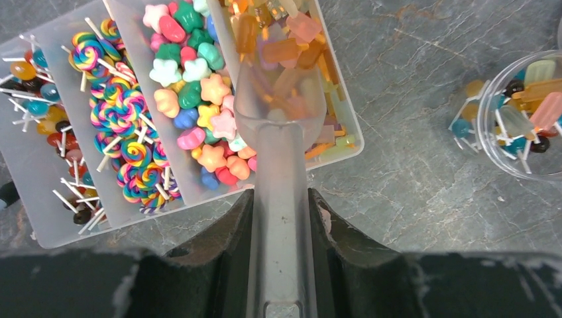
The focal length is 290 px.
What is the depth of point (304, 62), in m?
0.163
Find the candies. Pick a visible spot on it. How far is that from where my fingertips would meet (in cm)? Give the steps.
Where the fingertips would meet: pixel (281, 195), depth ~ 14.9 cm
Candies: pixel (198, 100), depth ~ 22.9 cm
Forward = object depth - fingertip depth = 22.9 - 14.9 = 8.0 cm
Right of the fingertips ~ -6.8 cm
Down from the fingertips ~ -6.6 cm
Total distance = sqrt(forward**2 + right**2 + down**2) = sqrt(8.0**2 + (-6.8)**2 + (-6.6)**2) = 12.4 cm
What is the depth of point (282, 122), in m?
0.152
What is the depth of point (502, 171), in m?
0.239
